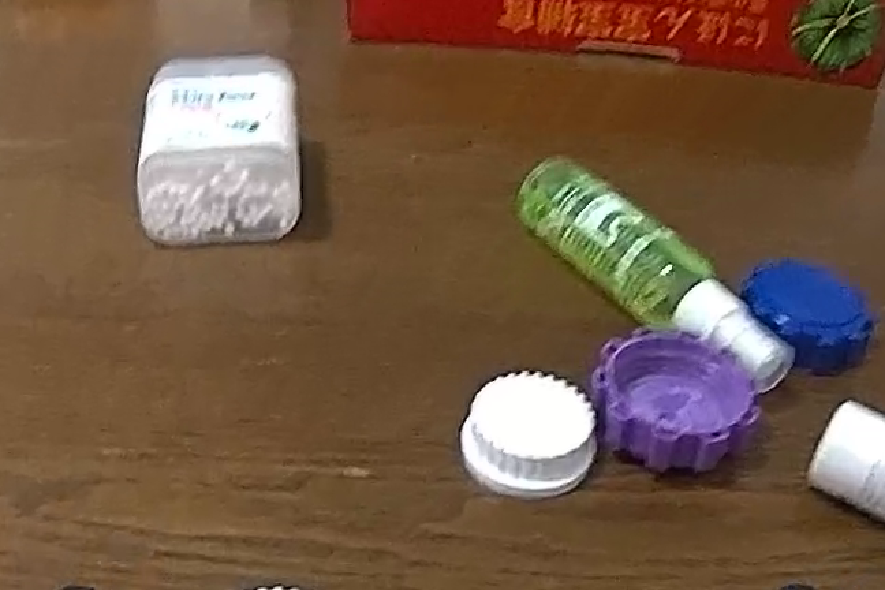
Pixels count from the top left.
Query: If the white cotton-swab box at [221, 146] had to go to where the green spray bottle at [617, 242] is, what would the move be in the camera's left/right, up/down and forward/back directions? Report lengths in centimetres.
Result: 14.9 to the right / 3.9 down / 1.1 back
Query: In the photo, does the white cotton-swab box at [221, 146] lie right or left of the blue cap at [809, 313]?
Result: left
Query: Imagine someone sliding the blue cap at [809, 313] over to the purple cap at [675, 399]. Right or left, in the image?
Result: left
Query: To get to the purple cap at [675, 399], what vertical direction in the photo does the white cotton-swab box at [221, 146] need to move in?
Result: down
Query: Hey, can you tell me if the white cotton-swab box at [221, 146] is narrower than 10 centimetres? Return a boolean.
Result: True
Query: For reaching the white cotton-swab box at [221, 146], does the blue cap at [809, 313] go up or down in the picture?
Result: up
